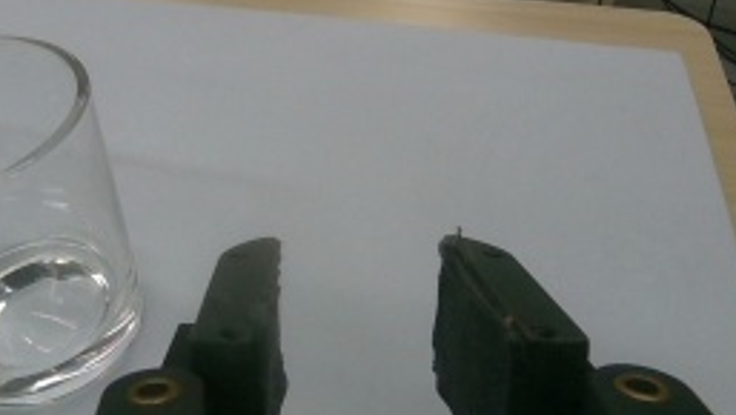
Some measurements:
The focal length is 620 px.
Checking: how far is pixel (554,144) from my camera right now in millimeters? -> 279 mm.
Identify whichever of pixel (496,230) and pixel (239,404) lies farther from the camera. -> Pixel (496,230).
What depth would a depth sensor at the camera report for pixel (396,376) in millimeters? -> 190 mm.
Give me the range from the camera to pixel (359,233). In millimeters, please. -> 234 mm.
